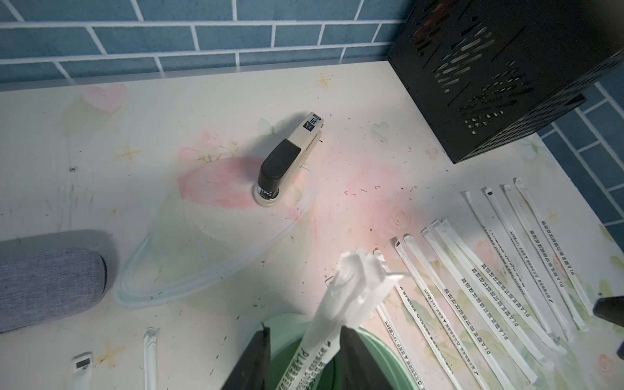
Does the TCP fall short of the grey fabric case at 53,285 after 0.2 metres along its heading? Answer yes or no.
no
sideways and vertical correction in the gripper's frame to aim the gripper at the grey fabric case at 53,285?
Go 0.226 metres to the left and 0.056 metres down.
